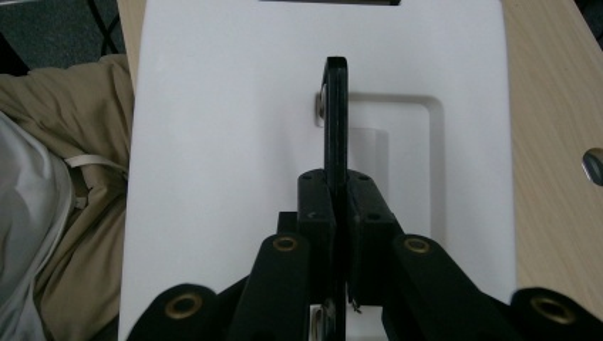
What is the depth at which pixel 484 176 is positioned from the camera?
0.560ft

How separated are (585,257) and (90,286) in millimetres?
578

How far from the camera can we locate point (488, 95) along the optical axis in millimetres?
174

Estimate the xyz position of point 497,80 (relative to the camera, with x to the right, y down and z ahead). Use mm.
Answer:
(112, -51, 175)

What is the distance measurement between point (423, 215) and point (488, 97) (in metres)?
0.077

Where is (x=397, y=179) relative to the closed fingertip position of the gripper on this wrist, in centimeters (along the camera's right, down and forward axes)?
(4.5, -0.1, 6.1)

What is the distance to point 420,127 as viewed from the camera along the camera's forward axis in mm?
175

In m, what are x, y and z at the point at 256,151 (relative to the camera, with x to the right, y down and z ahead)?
(-0.025, -0.011, 0.173)

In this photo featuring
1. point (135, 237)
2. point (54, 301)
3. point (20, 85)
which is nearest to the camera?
point (135, 237)

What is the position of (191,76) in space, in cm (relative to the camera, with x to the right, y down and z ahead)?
(-6.3, -5.4, 17.6)

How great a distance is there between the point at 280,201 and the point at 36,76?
18.08 inches

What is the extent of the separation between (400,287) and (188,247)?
134 mm

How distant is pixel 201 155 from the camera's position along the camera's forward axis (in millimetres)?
173

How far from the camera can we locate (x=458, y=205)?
17.0cm

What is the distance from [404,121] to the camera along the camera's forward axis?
17.6 centimetres

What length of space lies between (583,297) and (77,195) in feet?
2.044

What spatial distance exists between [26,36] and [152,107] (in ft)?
4.277

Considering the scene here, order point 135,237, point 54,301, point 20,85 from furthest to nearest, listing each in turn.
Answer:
1. point 20,85
2. point 54,301
3. point 135,237

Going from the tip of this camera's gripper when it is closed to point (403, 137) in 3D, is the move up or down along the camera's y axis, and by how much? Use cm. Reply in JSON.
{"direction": "up", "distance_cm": 2.5}

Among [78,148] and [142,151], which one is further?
[78,148]

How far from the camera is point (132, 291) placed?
0.543 feet

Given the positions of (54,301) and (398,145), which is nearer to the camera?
(398,145)

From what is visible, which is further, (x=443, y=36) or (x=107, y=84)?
(x=107, y=84)

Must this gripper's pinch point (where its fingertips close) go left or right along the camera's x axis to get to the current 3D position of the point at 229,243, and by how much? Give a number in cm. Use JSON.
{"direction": "left", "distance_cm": 4.8}

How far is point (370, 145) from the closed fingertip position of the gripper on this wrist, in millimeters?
72

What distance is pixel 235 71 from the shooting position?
0.580 ft

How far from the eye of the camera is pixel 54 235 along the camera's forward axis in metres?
0.373
